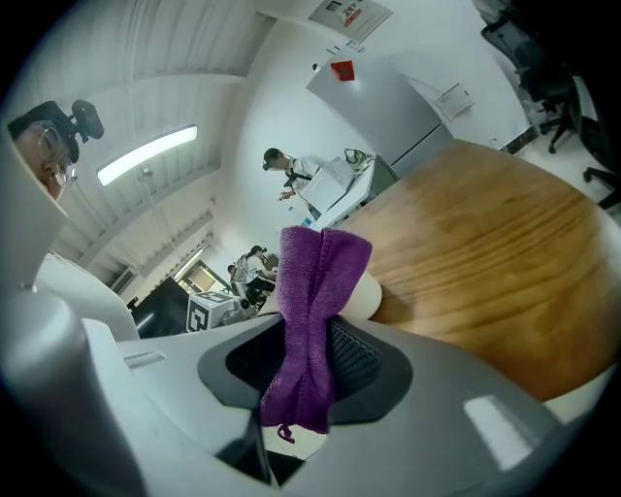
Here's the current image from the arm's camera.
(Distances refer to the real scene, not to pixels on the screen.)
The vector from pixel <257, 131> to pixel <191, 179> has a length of 153.6 centimetres.
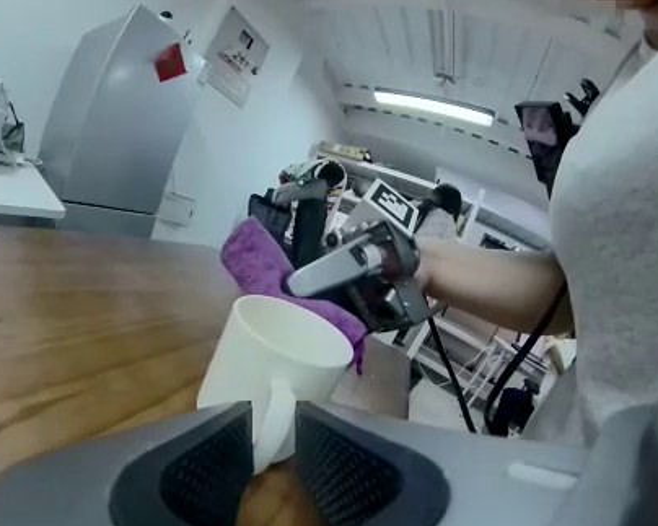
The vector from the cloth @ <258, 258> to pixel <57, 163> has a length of 121.0 centimetres.
